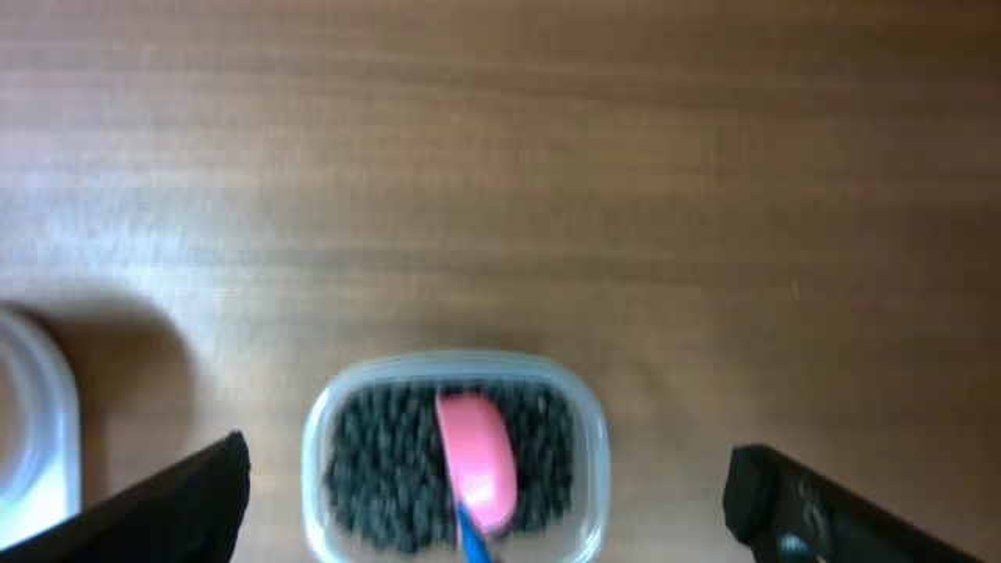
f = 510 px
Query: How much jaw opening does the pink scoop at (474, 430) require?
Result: 33mm
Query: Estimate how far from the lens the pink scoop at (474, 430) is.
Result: 265mm
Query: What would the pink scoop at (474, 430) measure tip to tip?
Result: 70mm
